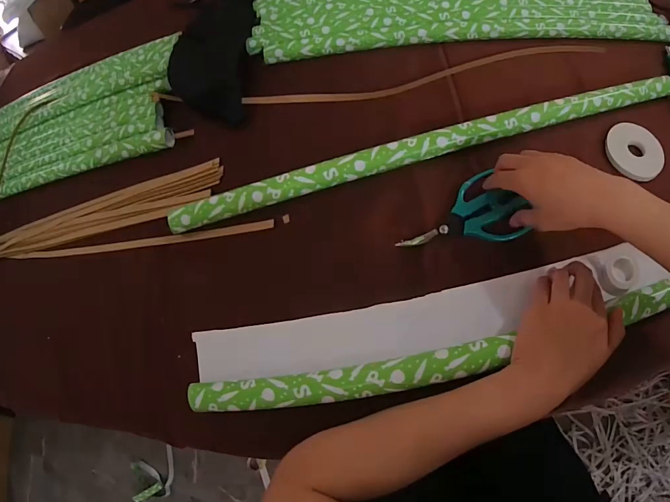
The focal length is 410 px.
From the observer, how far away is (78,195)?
527mm

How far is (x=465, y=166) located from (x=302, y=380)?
0.938 ft

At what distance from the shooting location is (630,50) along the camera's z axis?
44.3 cm

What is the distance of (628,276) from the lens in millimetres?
339

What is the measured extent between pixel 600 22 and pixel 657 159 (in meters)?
0.256

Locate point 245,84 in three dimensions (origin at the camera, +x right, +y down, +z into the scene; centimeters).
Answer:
(-14.0, -24.3, 55.9)

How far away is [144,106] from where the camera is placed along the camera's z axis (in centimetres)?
56.2

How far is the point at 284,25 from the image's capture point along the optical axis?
0.570m

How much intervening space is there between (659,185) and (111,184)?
72.5cm

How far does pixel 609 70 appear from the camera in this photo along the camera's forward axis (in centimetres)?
43.5

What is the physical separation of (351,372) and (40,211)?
1.796ft

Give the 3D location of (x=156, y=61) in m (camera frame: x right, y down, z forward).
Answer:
(-0.303, -0.292, 0.563)

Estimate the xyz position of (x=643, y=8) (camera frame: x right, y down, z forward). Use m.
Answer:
(0.520, -0.405, 0.449)

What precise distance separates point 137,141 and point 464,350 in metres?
0.514

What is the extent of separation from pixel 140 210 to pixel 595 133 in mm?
588

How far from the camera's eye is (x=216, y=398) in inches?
14.48

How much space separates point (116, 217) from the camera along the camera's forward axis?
0.486 meters

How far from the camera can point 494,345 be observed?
0.331m
